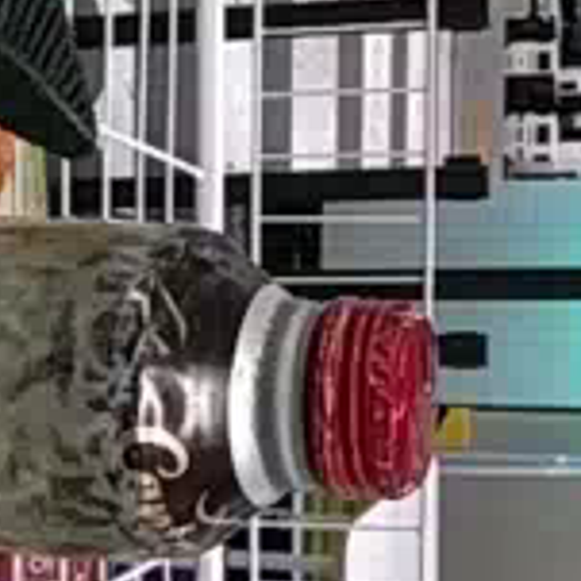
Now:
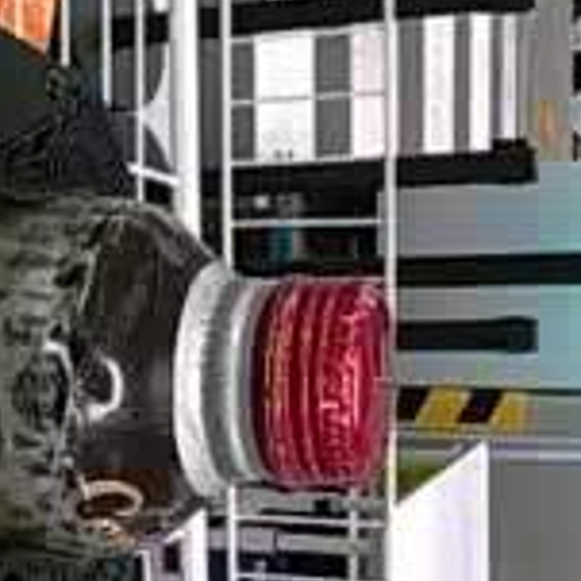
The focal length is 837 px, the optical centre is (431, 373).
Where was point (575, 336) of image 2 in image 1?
[529, 352]
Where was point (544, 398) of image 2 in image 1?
[492, 414]
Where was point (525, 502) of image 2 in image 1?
[473, 517]
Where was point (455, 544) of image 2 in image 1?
[408, 560]
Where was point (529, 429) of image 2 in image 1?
[477, 444]
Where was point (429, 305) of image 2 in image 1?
hidden
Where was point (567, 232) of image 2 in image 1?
[512, 250]
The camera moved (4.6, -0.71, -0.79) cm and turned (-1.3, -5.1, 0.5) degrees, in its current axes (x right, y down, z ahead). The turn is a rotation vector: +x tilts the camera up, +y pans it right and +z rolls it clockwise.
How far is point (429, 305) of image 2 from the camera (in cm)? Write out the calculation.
Match in image 1: hidden, so can't triangulate
Depth by eye ≈ 216.5 cm
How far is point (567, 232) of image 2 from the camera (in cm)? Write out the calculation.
Match in image 1: (512, 250)
Lens distortion: small
Corrected for the turn = (512, 250) rotated by (1.3, 5.1, -0.5) degrees = (587, 228)
Parallax in x = 587 - 567 = 20 px
Pixels from centre = 587 - 431 = 156 px
Depth = (focal length * move right - pixels from centre * move ahead) / parallax = (837 * 4.6 - 156 * (-0.79)) / 20 = (3850.2 - (-123.24)) / 20 = 3973.44 / 20 = 198.7 cm
